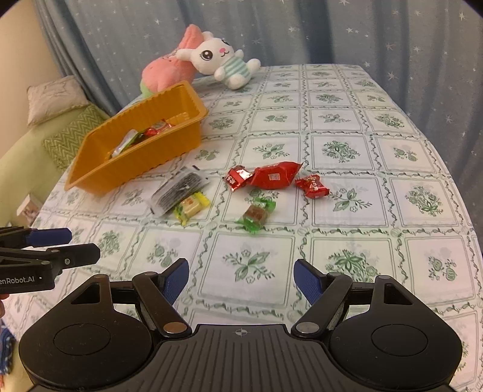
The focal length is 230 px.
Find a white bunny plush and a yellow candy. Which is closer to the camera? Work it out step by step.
White bunny plush: pixel (223, 60), depth ≈ 45.4 cm
Yellow candy: pixel (191, 207), depth ≈ 26.6 cm
Depths: 26.6 < 45.4
Closer: yellow candy
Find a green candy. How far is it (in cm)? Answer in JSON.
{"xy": [257, 216], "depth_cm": 23.3}
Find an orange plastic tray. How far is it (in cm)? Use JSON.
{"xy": [169, 144], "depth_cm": 33.1}
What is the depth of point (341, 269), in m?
0.187
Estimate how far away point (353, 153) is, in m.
0.279
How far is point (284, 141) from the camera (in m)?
0.325
